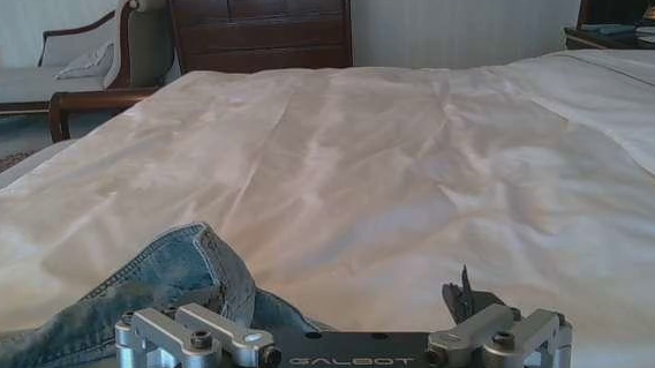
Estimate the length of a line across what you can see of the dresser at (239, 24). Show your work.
True span ≈ 114.0 cm
Edges: (173, 28), (350, 19)
Span in the image = √((350 − 173)² + (28 − 19)²) = 177 px
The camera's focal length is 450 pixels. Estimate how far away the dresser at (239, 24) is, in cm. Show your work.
Distance = focal length × true span ÷ span in the image = 450 × 114.0 ÷ 177 = 289.8 cm
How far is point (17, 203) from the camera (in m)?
0.70
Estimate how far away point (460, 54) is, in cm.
329.6
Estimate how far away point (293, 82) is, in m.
1.31
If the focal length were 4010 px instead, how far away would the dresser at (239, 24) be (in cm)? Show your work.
Distance = focal length × true span ÷ span in the image = 4010 × 114.0 ÷ 177 = 2582.7 cm
